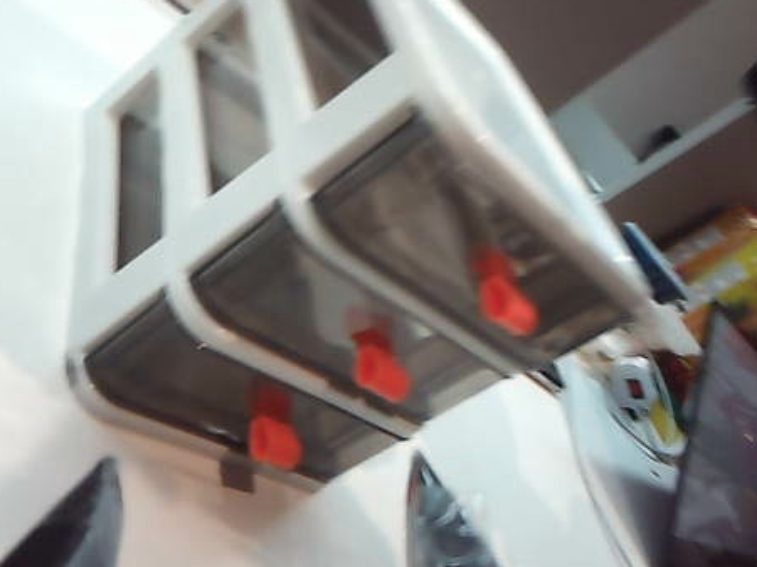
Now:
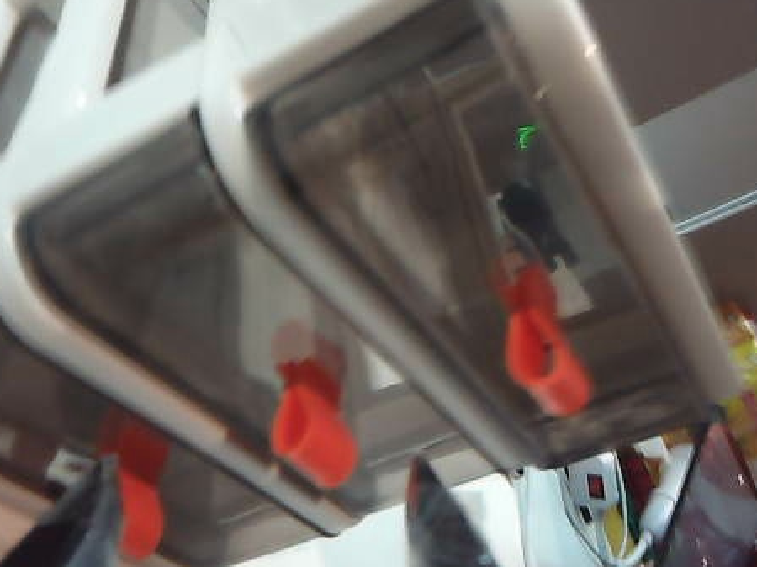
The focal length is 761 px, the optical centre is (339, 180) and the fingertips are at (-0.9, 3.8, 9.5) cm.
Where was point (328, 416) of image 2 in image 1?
[388, 360]
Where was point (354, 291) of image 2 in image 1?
[389, 286]
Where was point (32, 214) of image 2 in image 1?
[196, 274]
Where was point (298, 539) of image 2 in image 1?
[384, 445]
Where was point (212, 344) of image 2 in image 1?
[308, 328]
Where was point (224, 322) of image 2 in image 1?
[311, 313]
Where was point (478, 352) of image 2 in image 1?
[472, 307]
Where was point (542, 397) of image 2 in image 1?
[508, 327]
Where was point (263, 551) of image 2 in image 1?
[361, 458]
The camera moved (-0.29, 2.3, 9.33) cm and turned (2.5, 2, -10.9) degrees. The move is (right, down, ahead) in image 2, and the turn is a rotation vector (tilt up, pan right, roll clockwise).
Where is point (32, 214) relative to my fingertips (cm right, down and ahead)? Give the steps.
In image 1: (196, 274)
Lens distortion: small
Corrected for the turn = (196, 274) rotated by (-2.5, -2, 10.9) degrees = (149, 277)
Shift in x = 149 - 32 = 117 px
Pixels from centre = 149 - 339 = -190 px
Depth = (focal length * move right - pixels from centre * move ahead) / shift = (761 * (-0.29) - (-190) * 9.33) / 117 = (-220.69 - (-1772.7)) / 117 = 1552.01 / 117 = 13.3 cm
Right of the camera = (x - centre x) * depth / focal length = (32 - 339) * 13.3 / 761 = -5.4 cm
Down from the camera = (y - centre y) * depth / focal length = (214 - 180) * 13.3 / 761 = 0.6 cm
From the fingertips = (right, down, depth) - fingertips = (-5.4, 0.6, 13.3) - (-0.9, 3.8, 9.5) = (-4.5, -3.2, 3.8) cm
Between the fingers? no
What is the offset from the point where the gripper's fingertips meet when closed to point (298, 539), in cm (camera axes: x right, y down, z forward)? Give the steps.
In image 1: (384, 445)
Lens distortion: small
Corrected for the turn = (384, 445) rotated by (-2.5, -2, 10.9) degrees = (303, 484)
Shift in y = 484 - 539 = -55 px
Pixels from centre = 484 - 180 = 304 px
Depth = (focal length * move down - pixels from centre * move ahead) / shift = (761 * 2.3 - 304 * 9.33) / (-55) = (1750.3 - 2836.32) / (-55) = -1086.02 / (-55) = 19.7 cm
Right of the camera = (x - centre x) * depth / focal length = (298 - 339) * 19.7 / 761 = -1.1 cm
Down from the camera = (y - centre y) * depth / focal length = (539 - 180) * 19.7 / 761 = 9.3 cm
From the fingertips = (right, down, depth) - fingertips = (-1.1, 9.3, 19.7) - (-0.9, 3.8, 9.5) = (-0.2, 5.5, 10.2) cm
Between the fingers? no
